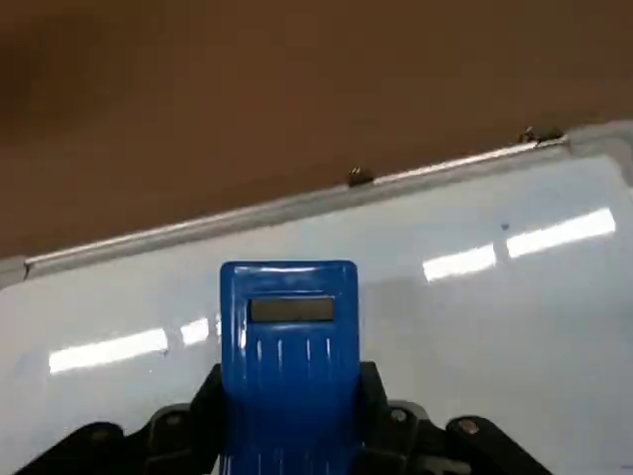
the whiteboard at (x=477, y=288) depth value - 229 mm.
Distance (the point at (x=156, y=128), the point at (x=347, y=86)) - 151 mm.
pixel of the blue eraser - (x=287, y=328)
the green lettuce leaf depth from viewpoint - Not in view.
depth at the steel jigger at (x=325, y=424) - No steel jigger in view.
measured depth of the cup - No cup in view.
the point at (x=325, y=375) camera distance - 128 mm.
